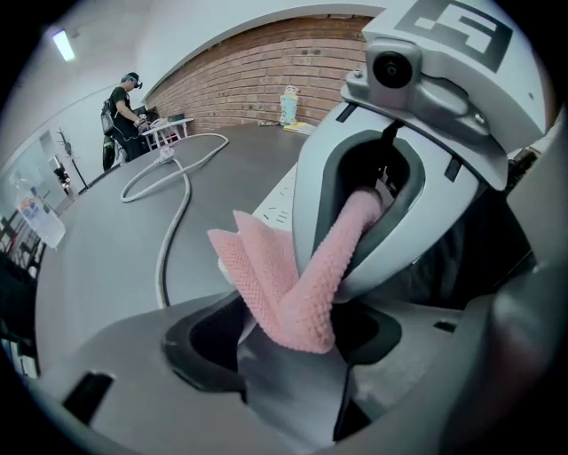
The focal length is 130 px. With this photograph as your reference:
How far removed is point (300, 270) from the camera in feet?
0.290

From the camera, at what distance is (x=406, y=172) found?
2.52 inches

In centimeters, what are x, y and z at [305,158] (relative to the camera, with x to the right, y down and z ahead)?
(1.5, -4.9, 9.2)

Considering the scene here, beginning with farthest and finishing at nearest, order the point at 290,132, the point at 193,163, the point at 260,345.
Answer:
1. the point at 290,132
2. the point at 193,163
3. the point at 260,345

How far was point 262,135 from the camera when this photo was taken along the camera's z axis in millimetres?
465

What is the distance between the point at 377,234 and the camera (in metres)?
0.067

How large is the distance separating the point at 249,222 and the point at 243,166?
0.710 ft

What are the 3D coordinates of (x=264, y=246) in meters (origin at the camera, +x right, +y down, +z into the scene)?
(-0.015, 0.016, 0.101)

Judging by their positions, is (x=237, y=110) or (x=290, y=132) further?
(x=237, y=110)

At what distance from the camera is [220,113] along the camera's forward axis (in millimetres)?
972

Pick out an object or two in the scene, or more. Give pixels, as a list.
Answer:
- strip (272, 209)

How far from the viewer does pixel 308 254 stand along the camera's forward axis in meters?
0.085

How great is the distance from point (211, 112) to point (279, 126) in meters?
1.004

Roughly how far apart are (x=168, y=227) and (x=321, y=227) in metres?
0.186

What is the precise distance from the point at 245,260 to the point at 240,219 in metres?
0.031

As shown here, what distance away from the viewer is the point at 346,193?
0.312 ft

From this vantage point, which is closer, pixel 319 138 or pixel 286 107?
pixel 319 138

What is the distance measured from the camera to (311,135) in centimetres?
9.2
